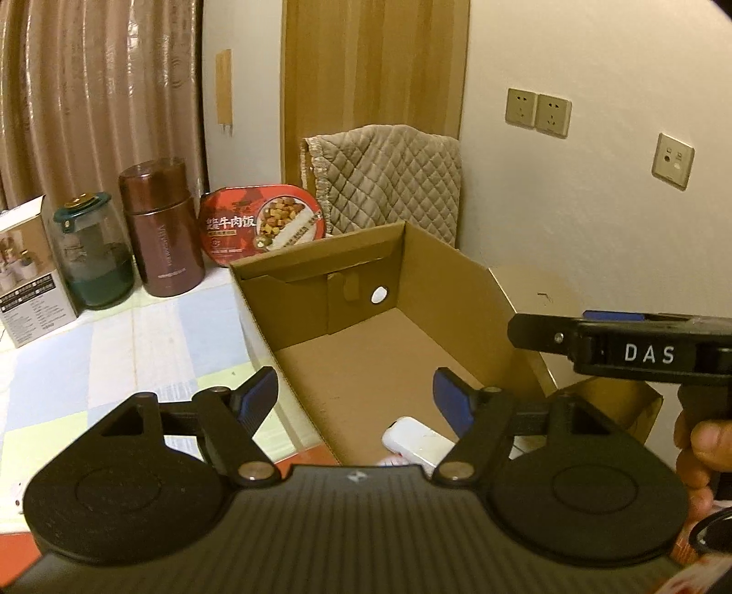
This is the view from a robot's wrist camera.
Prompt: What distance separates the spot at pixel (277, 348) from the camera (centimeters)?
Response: 38.8 centimeters.

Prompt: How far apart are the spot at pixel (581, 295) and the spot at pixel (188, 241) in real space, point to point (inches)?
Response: Approximately 32.2 inches.

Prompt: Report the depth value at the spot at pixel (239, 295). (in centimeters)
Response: The spot at pixel (239, 295) sits about 27.2 centimeters away.

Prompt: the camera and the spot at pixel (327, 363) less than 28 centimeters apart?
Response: no

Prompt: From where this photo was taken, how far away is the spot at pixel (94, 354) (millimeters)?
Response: The camera is 350 millimeters from the spot at pixel (94, 354).

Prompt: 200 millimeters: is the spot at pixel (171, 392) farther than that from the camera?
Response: yes

